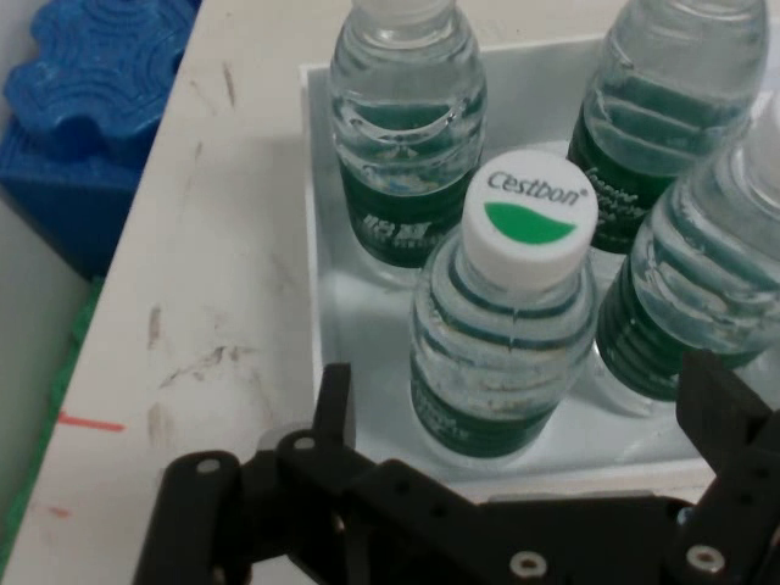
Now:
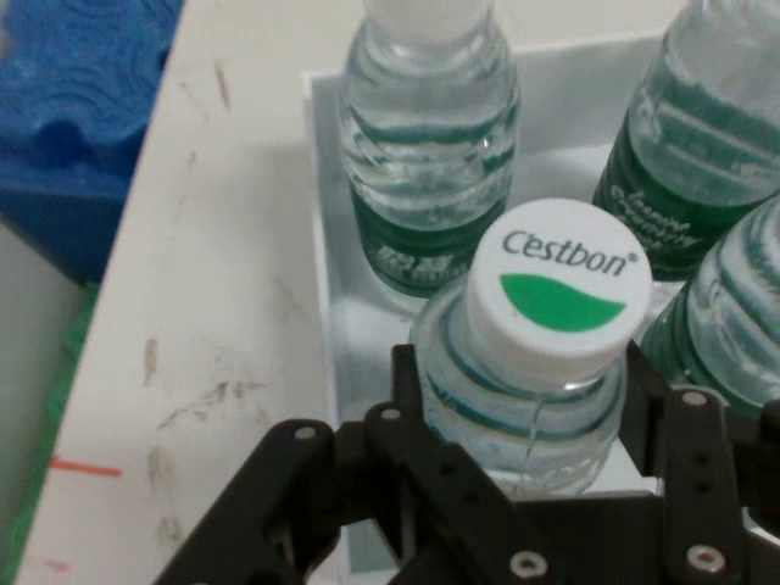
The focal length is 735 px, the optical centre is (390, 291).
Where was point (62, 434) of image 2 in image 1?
[72, 390]
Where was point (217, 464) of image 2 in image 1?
[213, 419]
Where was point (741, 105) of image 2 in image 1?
[673, 89]
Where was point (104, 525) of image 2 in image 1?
[107, 471]
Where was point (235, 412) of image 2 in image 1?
[231, 373]
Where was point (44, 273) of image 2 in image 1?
[54, 265]
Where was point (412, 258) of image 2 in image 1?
[393, 226]
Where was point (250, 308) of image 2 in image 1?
[248, 283]
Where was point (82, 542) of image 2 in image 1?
[87, 486]
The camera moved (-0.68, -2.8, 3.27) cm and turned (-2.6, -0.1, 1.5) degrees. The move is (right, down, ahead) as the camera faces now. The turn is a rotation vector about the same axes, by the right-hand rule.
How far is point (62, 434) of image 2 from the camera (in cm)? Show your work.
In image 1: (72, 390)
Lens distortion: small
Without the rotation = (72, 390) rotated by (2.6, 0.1, -1.5) degrees = (77, 364)
Shift in y = 364 − 434 = -70 px
Pixels from centre = 364 − 291 = 73 px
Depth = (focal length × move down − pixels from centre × move ahead) ÷ shift = (735 × (-2.8) − 73 × 3.27) ÷ (-70) = (-2058 − 238.71) ÷ (-70) = -2296.71 ÷ (-70) = 32.8 cm
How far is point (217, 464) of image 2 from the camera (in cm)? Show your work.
In image 1: (213, 419)
Lens distortion: small
Without the rotation = (213, 419) rotated by (2.6, 0.1, -1.5) degrees = (219, 389)
Shift in y = 389 − 464 = -75 px
Pixels from centre = 389 − 291 = 98 px
Depth = (focal length × move down − pixels from centre × move ahead) ÷ shift = (735 × (-2.8) − 98 × 3.27) ÷ (-75) = (-2058 − 320.46) ÷ (-75) = -2378.46 ÷ (-75) = 31.7 cm
